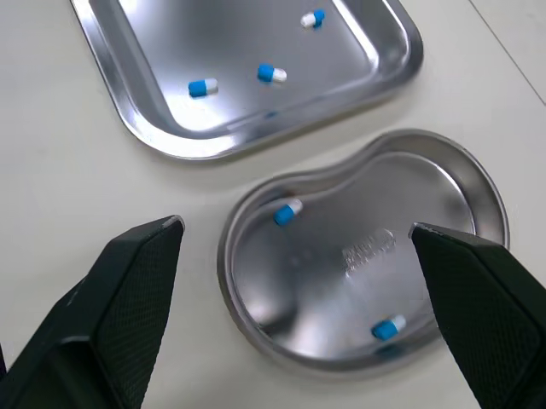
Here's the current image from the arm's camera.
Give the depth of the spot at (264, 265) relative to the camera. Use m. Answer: About 0.188 metres.
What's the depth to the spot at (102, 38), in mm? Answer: About 194 millimetres.
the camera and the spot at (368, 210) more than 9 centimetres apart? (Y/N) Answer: Y.
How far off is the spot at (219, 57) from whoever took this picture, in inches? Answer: About 9.0 inches.
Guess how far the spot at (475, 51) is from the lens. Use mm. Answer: About 265 millimetres.
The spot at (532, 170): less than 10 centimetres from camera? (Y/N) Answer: N.
